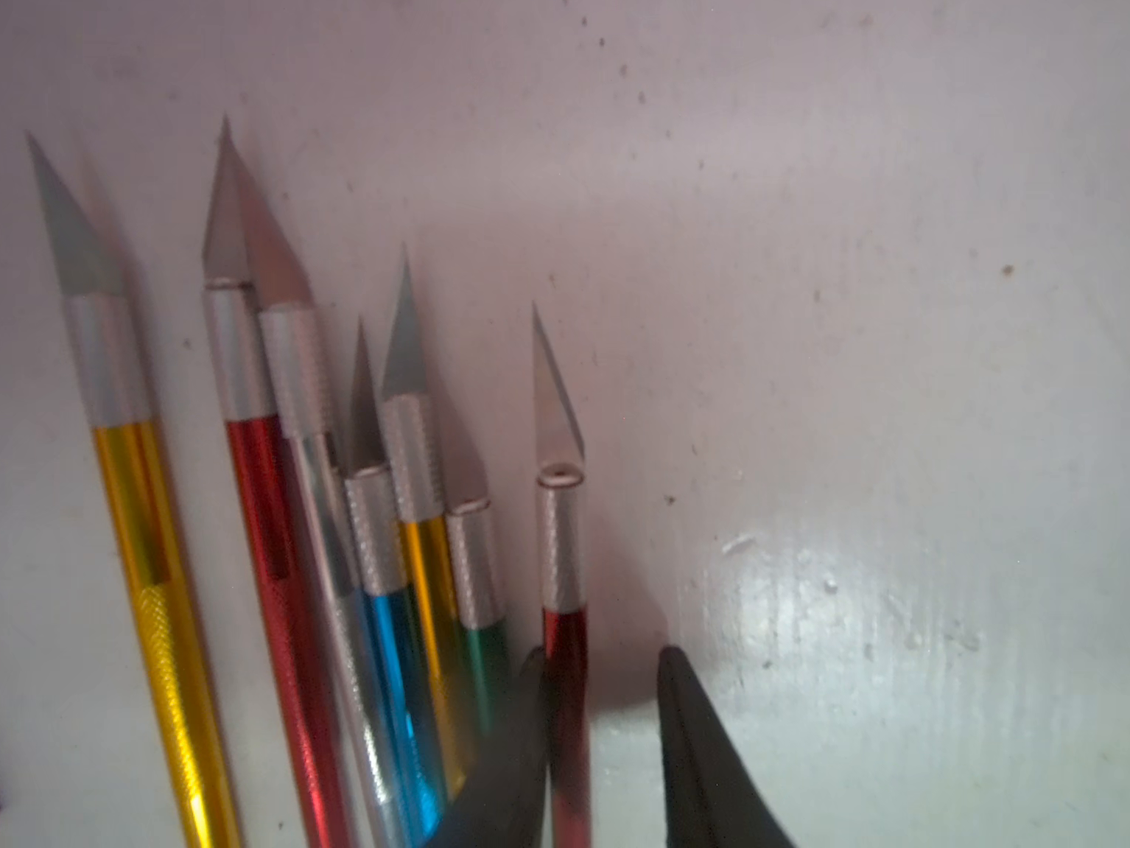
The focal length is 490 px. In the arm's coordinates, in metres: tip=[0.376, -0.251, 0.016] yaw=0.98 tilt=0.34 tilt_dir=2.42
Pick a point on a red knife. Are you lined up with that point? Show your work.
Red knife: pixel (563, 653)
Going straight down, the gripper lands at: (604, 671)
Gap right in the picture ~ -0.009 m
Gap up in the picture ~ 0.007 m
Picture right, in the arm's axes = (cos(yaw), sin(yaw)) = (cos(0.98), sin(0.98)) = (0.557, 0.830)
Picture up, in the arm's axes = (-sin(yaw), cos(yaw)) = (-0.830, 0.557)
Move = gap right * picture right + gap up * picture up = -0.009 * (0.557, 0.830) + 0.007 * (-0.830, 0.557) = (-0.011, -0.004) m
Target = tip + move = (0.376, -0.251) + (-0.011, -0.004) = (0.365, -0.255) m
Distance to move = sqrt((-0.011)**2 + (-0.004)**2) = 0.012 m
Lined up (within 0.02 m)? 0.012 < 0.02, so yes
